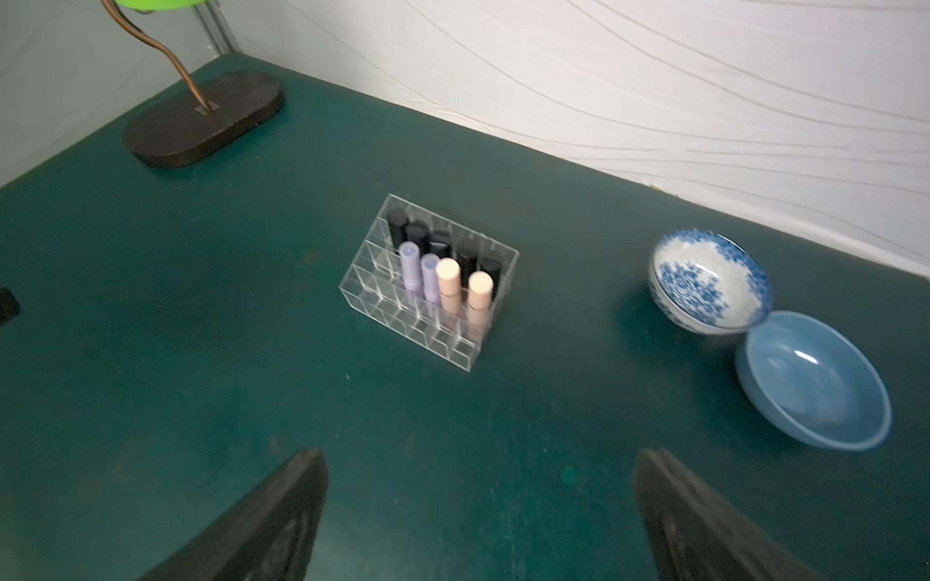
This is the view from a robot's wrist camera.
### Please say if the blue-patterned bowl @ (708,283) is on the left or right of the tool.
Right.

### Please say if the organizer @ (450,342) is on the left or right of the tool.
Left.

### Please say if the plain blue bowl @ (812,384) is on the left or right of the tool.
Right.

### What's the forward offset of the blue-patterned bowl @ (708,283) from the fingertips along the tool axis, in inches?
Roughly 10.6 inches.

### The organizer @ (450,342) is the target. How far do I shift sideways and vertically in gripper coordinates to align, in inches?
Left: 1.1 inches; down: 4.6 inches.

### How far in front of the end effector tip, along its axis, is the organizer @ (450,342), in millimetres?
Roughly 217 millimetres.

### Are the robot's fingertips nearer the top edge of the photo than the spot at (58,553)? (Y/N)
Y.

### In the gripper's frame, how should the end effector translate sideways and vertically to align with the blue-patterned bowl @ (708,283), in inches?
Right: 10.3 inches; down: 3.0 inches.

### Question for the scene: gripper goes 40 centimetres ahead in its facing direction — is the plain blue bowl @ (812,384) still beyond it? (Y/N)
N.

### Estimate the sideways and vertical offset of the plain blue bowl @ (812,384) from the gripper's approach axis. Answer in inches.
Right: 13.2 inches; down: 5.6 inches.

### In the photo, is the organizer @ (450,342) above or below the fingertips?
Above.

